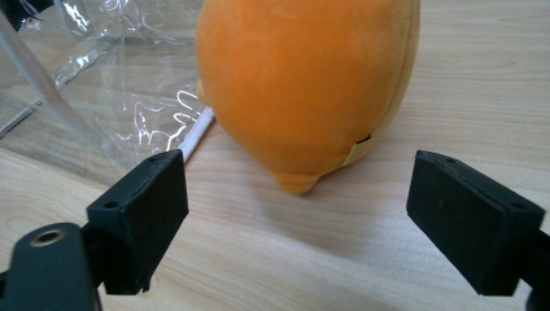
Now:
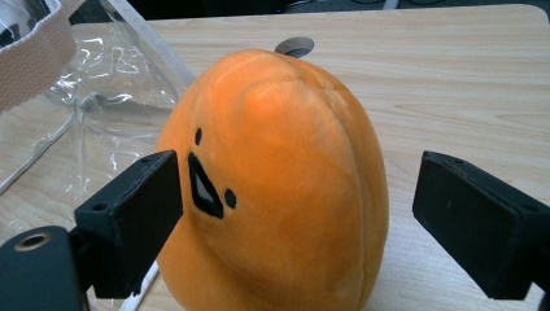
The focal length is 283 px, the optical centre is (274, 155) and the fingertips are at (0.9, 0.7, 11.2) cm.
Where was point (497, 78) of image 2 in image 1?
out of view
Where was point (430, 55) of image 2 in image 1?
out of view
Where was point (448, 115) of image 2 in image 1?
[455, 23]
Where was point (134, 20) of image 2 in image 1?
out of view
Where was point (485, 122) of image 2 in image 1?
[490, 25]
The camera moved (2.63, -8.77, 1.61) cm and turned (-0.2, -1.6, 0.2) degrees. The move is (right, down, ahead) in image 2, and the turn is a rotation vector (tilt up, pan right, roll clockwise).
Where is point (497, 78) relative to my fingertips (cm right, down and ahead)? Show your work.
Match in image 1: out of view, so can't triangulate
Estimated depth ~ 24.3 cm
Right of the camera ~ 19.4 cm
Down from the camera ~ -6.7 cm
From the fingertips = (right, down, depth) - fingertips = (19.4, -6.7, 24.3) - (0.9, 0.7, 11.2) = (18.5, -7.4, 13.1) cm
Between the fingers? no
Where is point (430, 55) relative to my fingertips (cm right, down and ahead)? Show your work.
Match in image 1: out of view, so can't triangulate
Estimated depth ~ 28.2 cm
Right of the camera ~ 15.7 cm
Down from the camera ~ -10.1 cm
From the fingertips = (right, down, depth) - fingertips = (15.7, -10.1, 28.2) - (0.9, 0.7, 11.2) = (14.8, -10.8, 17.0) cm
Between the fingers? no
